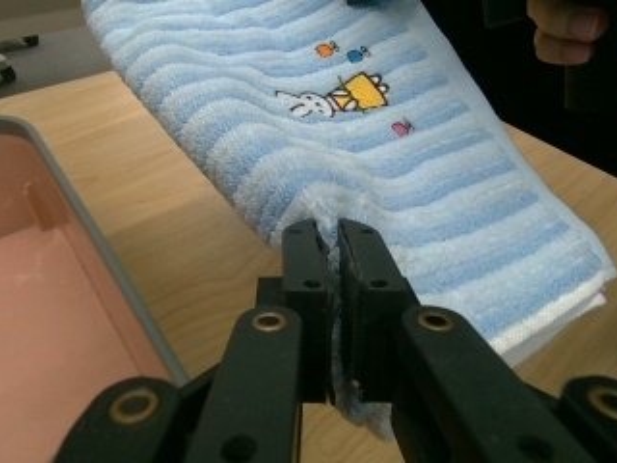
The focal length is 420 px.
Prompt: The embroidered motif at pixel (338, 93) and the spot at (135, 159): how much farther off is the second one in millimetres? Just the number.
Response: 175

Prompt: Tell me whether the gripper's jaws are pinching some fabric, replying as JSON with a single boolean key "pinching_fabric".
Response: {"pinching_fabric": true}

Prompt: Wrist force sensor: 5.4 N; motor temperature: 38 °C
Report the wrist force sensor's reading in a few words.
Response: 5.4 N

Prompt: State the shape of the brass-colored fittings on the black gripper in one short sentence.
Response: The brass-colored fittings are round, like rings.

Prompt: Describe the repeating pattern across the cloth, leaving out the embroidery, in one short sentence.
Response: The cloth has wavy-looking stripes in lighter and darker blue.

